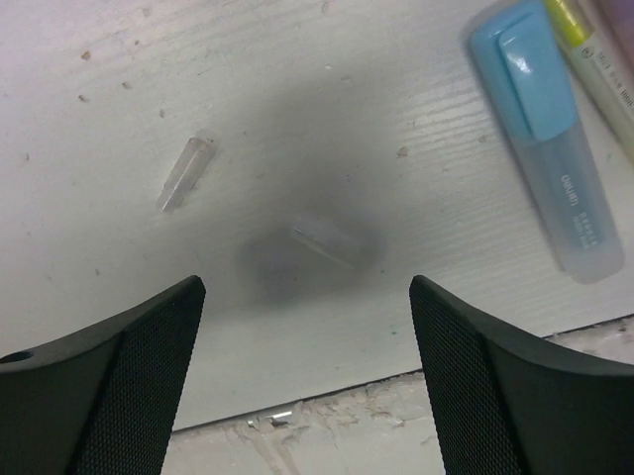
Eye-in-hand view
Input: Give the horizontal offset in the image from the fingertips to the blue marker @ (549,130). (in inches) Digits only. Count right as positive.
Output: +3.5
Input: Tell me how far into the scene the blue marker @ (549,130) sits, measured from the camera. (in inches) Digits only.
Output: 5.3
